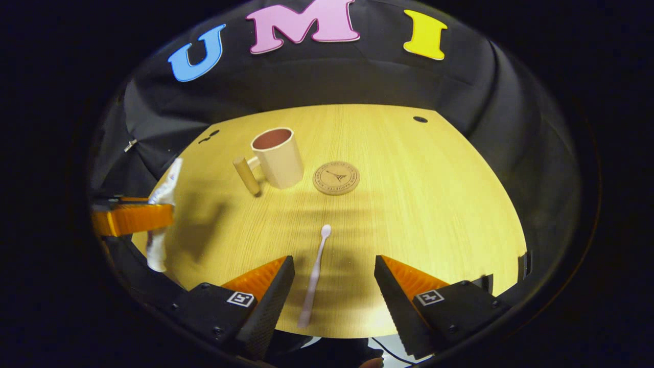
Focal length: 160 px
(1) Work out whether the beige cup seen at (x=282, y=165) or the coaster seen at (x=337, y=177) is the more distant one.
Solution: The farther one is the coaster.
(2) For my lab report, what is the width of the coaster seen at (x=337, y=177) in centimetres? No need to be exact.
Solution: About 9 centimetres, judging by the image.
